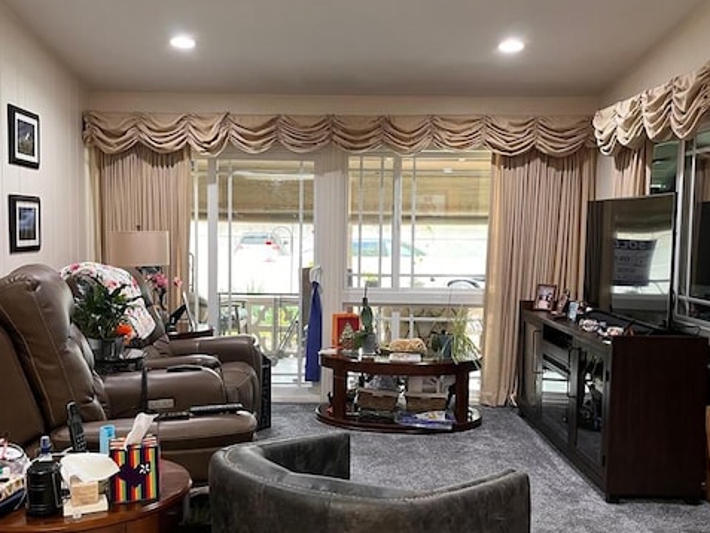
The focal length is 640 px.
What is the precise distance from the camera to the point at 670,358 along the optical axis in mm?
3135

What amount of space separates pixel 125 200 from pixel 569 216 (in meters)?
3.37

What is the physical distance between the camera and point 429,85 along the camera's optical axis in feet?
15.3

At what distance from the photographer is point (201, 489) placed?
1981 millimetres

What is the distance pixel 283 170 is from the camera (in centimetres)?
504

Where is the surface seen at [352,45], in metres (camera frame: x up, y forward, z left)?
(1.33, 3.87, 0.02)

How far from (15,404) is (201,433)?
2.07 ft

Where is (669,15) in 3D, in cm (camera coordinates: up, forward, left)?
(131, 344, -164)

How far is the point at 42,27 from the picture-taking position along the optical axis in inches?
143

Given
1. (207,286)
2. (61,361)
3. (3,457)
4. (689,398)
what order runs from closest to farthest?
(3,457) < (61,361) < (689,398) < (207,286)

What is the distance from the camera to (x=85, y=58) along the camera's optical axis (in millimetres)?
4135

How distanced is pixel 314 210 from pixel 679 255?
2541 mm

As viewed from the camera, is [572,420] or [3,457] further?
[572,420]

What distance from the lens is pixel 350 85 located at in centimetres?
466

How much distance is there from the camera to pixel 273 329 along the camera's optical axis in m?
5.16

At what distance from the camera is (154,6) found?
3301mm

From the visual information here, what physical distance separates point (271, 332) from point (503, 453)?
6.93 feet

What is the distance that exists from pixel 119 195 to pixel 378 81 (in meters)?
2.12

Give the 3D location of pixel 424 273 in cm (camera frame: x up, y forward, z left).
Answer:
(-5, 514, -56)

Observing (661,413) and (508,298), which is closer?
(661,413)

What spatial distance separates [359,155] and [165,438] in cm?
330

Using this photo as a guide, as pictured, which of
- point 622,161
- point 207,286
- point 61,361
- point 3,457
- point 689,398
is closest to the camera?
point 3,457

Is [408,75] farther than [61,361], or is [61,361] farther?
[408,75]
